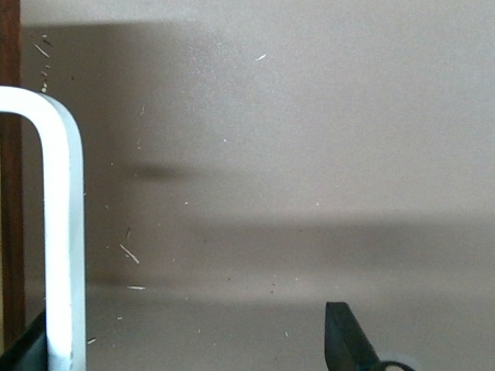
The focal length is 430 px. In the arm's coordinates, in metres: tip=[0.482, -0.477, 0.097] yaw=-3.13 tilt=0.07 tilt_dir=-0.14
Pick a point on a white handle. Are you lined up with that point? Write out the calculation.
White handle: pixel (59, 138)
Spot straight below the gripper: (225, 239)
Error right in the picture: about -0.034 m
Error up in the picture: about 0.070 m
Picture right, in the arm's axes = (cos(yaw), sin(yaw)) = (cos(-3.13), sin(-3.13)) = (-1.000, -0.012)
Picture up, in the arm's axes = (-sin(yaw), cos(yaw)) = (0.012, -1.000)
Move = error right * picture right + error up * picture up = -0.034 * (-1.000, -0.012) + 0.070 * (0.012, -1.000) = (0.035, -0.070) m
Target = tip + move = (0.482, -0.477) + (0.035, -0.070) = (0.517, -0.547) m
Length of the move = sqrt(0.035^2 + (-0.070)^2) = 0.078 m
Lined up (within 0.02 m)? 0.078 >= 0.02, so no
